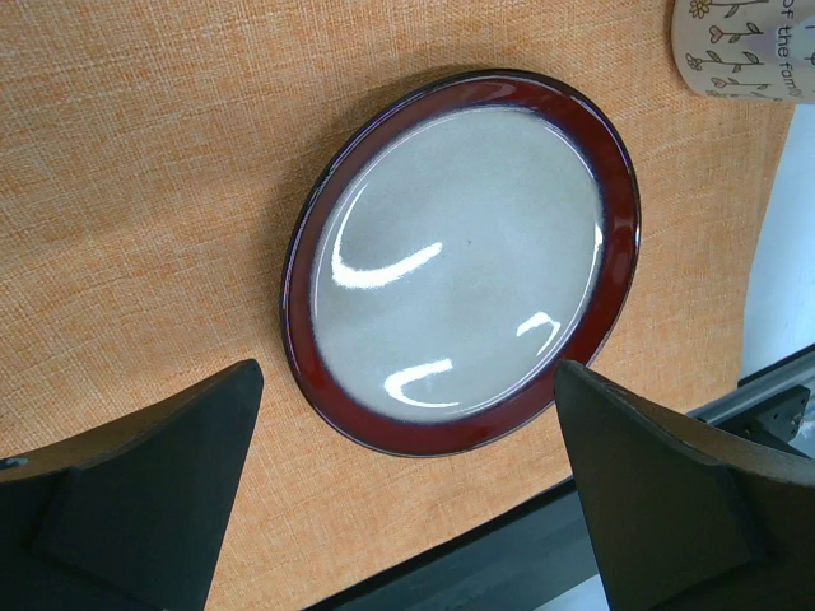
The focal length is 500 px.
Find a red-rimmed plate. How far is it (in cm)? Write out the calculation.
Position in the image: (465, 242)
Endpoints: (320, 413), (597, 110)
Apparent size = √((597 − 320)² + (413 − 110)²) = 411 px
Actual size ≈ 19.5 cm
Distance = focal length × actual size ÷ apparent size = 500 × 19.5 ÷ 411 = 23.7 cm
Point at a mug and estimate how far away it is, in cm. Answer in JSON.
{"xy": [740, 50], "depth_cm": 23.0}
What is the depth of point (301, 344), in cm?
22.6
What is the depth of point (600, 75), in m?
0.251
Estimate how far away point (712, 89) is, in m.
0.260
